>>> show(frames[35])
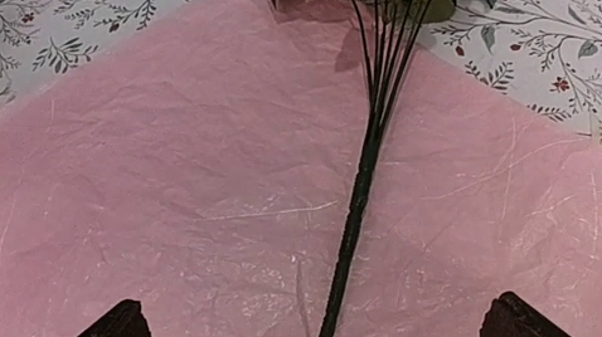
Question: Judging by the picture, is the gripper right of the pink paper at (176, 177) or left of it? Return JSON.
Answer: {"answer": "right"}

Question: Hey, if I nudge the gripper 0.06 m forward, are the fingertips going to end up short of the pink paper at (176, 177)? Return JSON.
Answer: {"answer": true}

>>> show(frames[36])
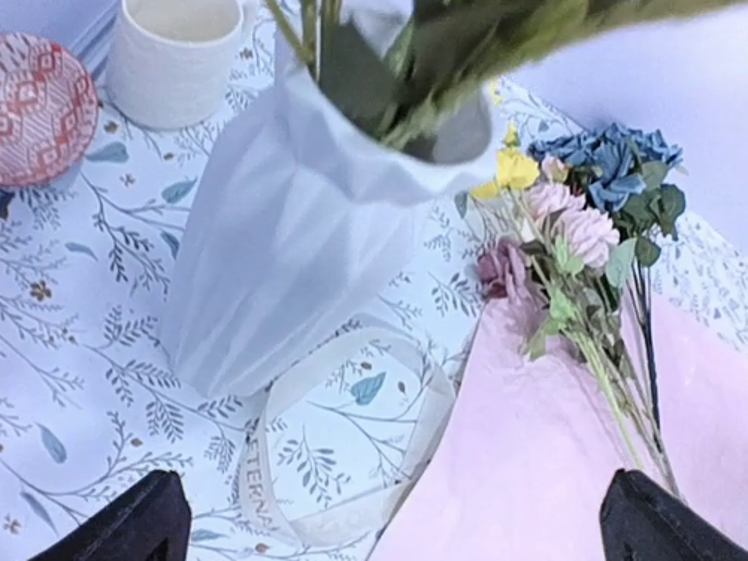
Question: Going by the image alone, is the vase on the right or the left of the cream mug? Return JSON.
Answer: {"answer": "right"}

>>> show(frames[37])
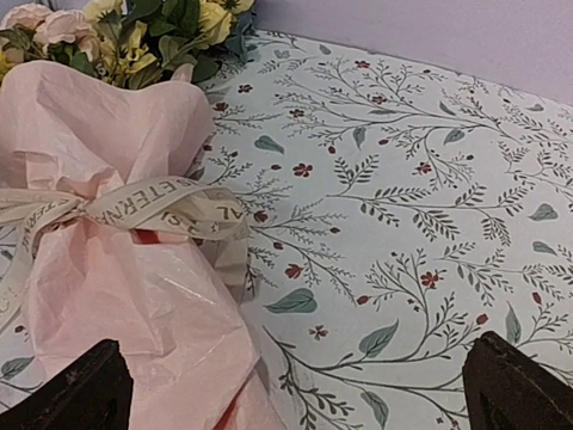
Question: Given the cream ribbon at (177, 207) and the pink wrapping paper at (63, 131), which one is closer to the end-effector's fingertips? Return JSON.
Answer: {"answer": "cream ribbon"}

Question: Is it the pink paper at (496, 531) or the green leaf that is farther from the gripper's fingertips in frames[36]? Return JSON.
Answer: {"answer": "green leaf"}

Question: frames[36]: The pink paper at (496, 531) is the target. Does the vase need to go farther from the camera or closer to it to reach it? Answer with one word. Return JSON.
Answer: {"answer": "farther"}

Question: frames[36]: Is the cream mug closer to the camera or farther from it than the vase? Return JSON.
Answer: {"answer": "farther"}

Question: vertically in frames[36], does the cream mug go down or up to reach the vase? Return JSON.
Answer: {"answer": "down"}

